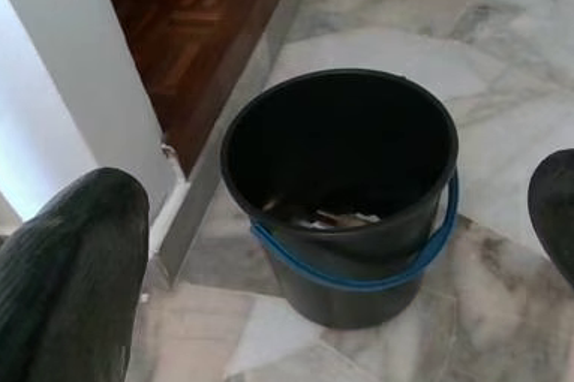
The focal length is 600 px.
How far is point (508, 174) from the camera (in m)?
1.034
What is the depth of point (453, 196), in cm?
79.1
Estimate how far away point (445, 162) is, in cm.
74.3
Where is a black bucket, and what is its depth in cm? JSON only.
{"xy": [348, 143], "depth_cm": 91.2}
